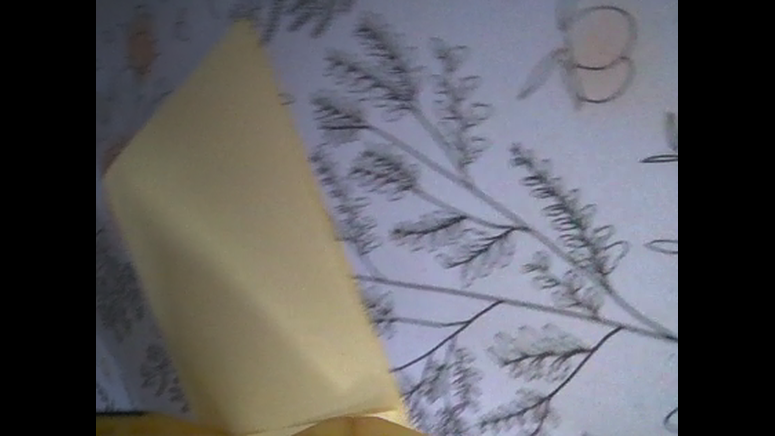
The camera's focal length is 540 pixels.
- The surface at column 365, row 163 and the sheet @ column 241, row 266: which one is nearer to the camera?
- The surface at column 365, row 163.
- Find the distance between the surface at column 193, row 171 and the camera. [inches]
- Around 6 in.
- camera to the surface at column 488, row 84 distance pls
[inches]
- Around 4 in.
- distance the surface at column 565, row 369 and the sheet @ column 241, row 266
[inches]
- Around 4 in.
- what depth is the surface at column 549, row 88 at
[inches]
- Around 3 in.
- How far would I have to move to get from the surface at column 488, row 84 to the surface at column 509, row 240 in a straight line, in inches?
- Around 1 in.
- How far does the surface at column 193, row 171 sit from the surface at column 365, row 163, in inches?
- Around 3 in.
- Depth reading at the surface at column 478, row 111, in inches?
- Around 4 in.
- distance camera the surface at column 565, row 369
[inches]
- Around 4 in.
